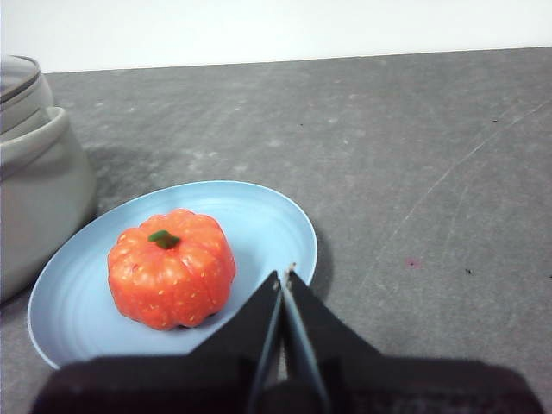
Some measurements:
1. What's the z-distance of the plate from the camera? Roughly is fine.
336 mm
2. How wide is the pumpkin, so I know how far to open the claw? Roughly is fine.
75 mm
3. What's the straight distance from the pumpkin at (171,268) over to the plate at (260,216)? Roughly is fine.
122 mm
